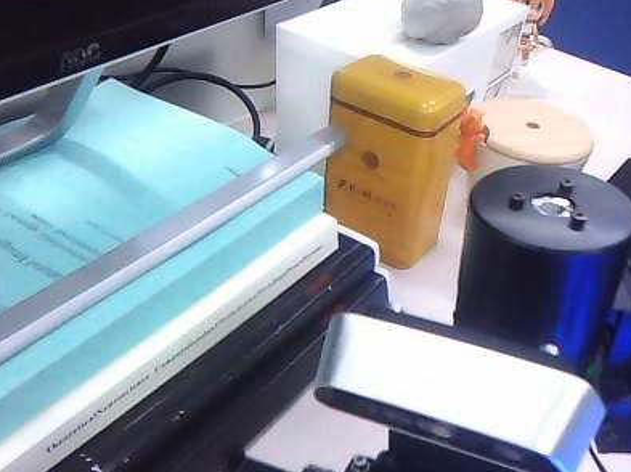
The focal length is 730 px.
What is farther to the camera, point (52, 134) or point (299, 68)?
point (299, 68)

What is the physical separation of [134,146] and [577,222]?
29.8 centimetres

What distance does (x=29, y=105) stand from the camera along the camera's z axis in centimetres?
45.2

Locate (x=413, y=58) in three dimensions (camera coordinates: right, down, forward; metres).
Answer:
(0.077, -0.138, 0.577)

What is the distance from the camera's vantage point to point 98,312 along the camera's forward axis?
1.152 feet

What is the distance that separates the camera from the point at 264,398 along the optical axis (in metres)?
0.41

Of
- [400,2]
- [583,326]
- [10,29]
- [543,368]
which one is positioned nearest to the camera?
[543,368]

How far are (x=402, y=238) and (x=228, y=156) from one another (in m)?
0.14

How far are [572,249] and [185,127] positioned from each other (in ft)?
1.02

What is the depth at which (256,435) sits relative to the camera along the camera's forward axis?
0.41 meters

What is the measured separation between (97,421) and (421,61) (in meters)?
0.37

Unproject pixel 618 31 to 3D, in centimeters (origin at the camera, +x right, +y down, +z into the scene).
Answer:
(100.8, -68.2, 240.1)

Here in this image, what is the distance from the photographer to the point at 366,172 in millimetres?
525

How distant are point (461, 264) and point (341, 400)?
0.11m

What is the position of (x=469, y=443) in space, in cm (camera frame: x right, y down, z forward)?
(3.9, 5.3, 17.9)

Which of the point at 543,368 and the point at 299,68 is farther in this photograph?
the point at 299,68

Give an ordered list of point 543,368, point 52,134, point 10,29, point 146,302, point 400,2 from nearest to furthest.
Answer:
point 543,368, point 10,29, point 146,302, point 52,134, point 400,2

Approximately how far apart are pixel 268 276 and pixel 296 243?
31mm

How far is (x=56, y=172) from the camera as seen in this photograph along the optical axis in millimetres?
438

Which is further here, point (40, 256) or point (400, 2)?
point (400, 2)

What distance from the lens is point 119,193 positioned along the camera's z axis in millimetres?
427

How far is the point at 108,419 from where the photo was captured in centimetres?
35.2

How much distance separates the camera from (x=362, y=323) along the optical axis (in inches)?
7.44
